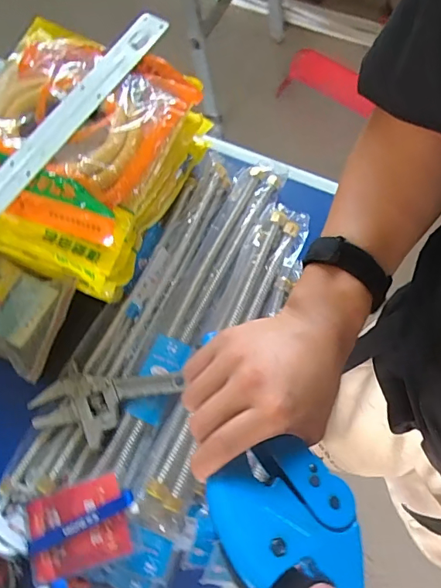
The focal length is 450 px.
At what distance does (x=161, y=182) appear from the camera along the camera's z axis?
59.3 centimetres

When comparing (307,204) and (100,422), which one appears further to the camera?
(307,204)

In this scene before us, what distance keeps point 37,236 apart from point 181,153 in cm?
21.5

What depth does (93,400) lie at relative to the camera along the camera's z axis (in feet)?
1.821

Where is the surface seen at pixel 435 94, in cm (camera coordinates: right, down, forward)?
(14.5, -13.4, 31.5)

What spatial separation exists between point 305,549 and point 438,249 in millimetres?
248

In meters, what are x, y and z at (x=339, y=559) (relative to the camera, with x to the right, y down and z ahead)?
(0.076, 0.170, 0.280)

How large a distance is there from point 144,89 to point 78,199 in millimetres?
167

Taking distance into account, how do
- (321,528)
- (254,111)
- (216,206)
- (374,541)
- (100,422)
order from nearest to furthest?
(321,528) < (100,422) < (216,206) < (374,541) < (254,111)

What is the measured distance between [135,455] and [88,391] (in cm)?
9.9

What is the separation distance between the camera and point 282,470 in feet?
1.022

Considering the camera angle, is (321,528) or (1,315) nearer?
(321,528)

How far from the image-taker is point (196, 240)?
2.179 ft

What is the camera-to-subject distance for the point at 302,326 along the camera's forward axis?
1.102ft

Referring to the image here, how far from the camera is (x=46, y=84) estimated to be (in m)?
0.554

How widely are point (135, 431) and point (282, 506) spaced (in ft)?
0.983

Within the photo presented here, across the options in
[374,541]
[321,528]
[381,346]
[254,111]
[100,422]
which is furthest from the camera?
[254,111]

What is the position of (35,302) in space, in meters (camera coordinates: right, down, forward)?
(-0.248, 0.012, 0.598)

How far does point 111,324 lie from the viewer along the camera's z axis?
0.604 metres

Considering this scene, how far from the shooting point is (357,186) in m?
0.367

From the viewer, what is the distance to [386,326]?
0.491 meters

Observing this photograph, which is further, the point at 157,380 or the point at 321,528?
the point at 157,380

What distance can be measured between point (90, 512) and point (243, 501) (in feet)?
0.944
